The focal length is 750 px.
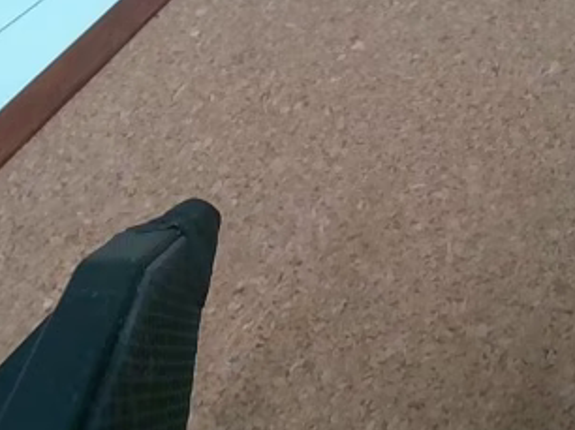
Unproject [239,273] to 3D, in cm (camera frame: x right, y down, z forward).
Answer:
(-1.2, 1.4, 18.7)

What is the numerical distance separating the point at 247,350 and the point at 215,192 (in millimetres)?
51

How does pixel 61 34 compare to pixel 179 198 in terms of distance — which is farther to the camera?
pixel 61 34

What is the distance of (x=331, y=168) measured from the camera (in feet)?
0.667

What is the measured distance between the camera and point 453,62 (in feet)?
0.725

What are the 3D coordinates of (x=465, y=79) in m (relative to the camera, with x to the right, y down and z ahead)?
(0.053, -0.040, 0.215)

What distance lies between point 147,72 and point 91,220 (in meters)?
0.063

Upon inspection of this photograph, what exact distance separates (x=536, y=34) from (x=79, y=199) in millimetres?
146

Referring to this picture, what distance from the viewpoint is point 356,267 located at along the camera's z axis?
0.594 ft

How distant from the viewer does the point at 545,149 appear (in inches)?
7.56

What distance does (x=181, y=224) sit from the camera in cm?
9.6

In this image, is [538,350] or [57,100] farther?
[57,100]

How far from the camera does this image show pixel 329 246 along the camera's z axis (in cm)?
18.6

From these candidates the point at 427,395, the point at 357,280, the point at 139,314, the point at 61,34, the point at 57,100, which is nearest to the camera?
the point at 139,314

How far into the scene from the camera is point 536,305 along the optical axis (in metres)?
0.164

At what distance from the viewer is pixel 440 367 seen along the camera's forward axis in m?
0.160

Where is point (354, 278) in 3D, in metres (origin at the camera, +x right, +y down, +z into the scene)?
(0.016, 0.015, 0.179)

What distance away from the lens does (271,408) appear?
162 mm

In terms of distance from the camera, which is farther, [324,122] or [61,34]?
[61,34]

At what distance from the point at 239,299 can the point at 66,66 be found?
4.81 inches

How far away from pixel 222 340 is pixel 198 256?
0.077 metres

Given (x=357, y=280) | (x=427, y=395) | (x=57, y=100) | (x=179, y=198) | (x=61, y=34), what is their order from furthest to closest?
(x=61, y=34) → (x=57, y=100) → (x=179, y=198) → (x=357, y=280) → (x=427, y=395)

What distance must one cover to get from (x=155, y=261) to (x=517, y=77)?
0.522ft
